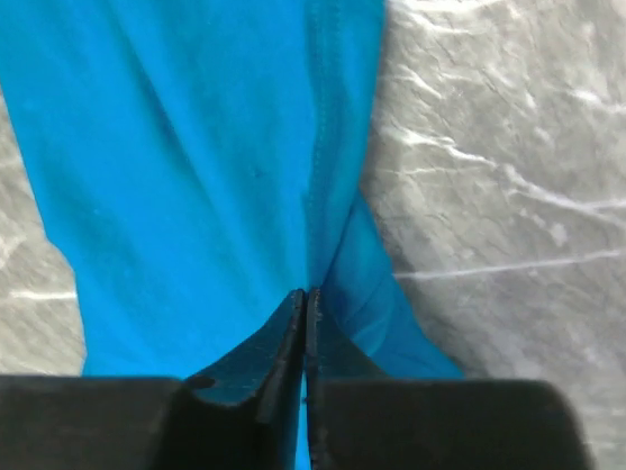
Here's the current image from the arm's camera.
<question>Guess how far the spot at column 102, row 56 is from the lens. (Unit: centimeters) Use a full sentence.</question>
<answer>Measured from the camera, the spot at column 102, row 56 is 17.3 cm away.</answer>
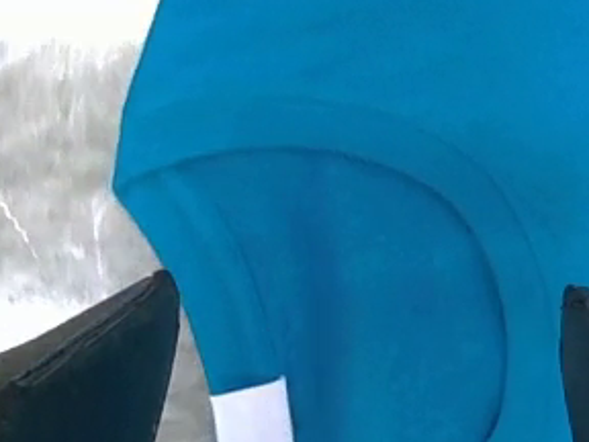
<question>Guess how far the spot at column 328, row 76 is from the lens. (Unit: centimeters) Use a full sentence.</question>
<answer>Measured from the camera, the spot at column 328, row 76 is 25.0 cm away.</answer>
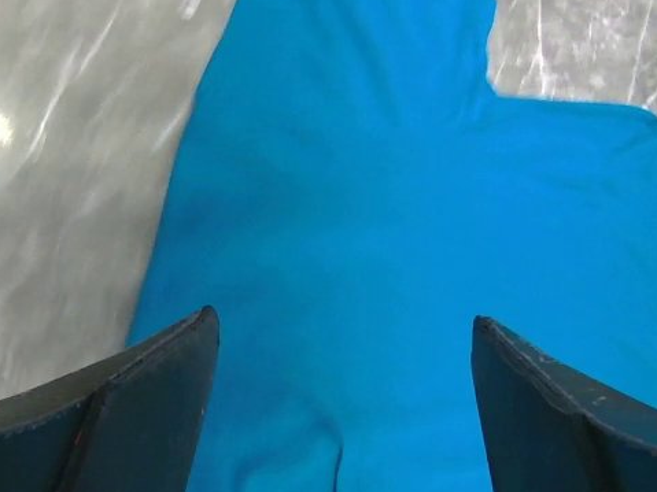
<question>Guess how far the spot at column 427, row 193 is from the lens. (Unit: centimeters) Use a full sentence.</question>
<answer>Measured from the camera, the spot at column 427, row 193 is 34.1 cm away.</answer>
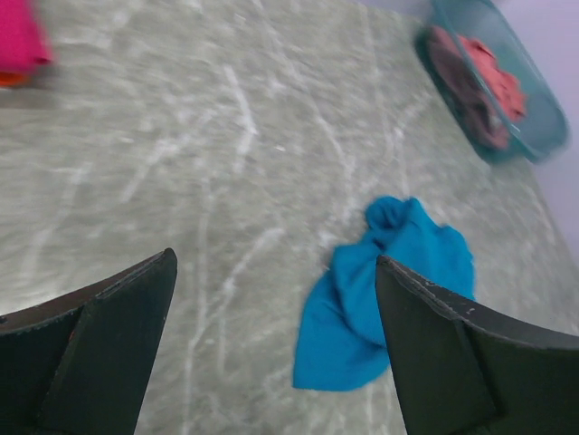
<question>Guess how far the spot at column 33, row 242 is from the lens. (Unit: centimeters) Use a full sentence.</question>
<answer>Measured from the camera, the spot at column 33, row 242 is 29.0 cm away.</answer>
